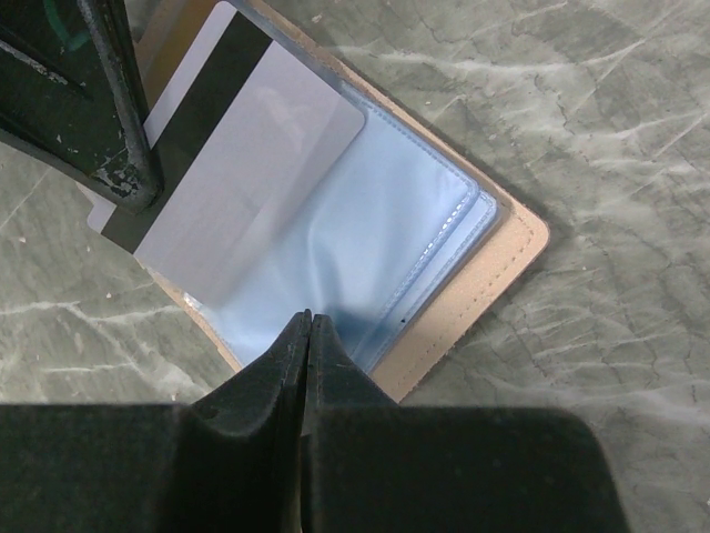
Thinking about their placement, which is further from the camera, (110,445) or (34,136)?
(34,136)

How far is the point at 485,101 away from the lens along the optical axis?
0.451ft

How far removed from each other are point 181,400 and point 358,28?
0.15m

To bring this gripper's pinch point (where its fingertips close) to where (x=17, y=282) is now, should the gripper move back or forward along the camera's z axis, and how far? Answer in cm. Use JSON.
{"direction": "forward", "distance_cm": 7.2}

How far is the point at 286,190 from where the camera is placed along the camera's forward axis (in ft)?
0.50

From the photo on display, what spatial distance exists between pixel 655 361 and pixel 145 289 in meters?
0.17

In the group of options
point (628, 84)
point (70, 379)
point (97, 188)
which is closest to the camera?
point (628, 84)

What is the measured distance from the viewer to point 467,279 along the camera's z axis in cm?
13.7

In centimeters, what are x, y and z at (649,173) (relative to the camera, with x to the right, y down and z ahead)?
(7.4, -2.3, 12.4)

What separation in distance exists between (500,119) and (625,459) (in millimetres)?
96

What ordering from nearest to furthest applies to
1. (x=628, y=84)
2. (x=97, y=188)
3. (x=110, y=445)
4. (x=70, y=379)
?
(x=110, y=445) → (x=628, y=84) → (x=97, y=188) → (x=70, y=379)

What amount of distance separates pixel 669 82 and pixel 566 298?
5.8cm

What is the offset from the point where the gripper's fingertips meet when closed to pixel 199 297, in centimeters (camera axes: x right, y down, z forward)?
(-4.1, -0.7, 1.8)

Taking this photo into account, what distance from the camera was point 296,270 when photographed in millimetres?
154

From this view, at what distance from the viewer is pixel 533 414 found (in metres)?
0.03

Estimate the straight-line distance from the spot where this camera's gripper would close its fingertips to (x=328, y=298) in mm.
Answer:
10

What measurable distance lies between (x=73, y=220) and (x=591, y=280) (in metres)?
0.20

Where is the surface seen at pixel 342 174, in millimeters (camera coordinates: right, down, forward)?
(-4, -28, 147)

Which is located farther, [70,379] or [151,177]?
[70,379]

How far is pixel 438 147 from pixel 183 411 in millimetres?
121

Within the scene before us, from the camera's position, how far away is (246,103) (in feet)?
0.47

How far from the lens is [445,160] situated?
13.7 cm

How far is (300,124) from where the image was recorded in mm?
146

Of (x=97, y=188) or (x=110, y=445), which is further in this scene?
(x=97, y=188)

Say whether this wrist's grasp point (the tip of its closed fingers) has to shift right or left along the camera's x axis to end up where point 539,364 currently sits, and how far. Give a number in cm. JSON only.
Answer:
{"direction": "right", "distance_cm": 6.4}

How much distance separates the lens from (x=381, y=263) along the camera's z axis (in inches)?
5.65

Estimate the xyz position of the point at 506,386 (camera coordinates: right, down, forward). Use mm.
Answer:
(43, 34, 139)
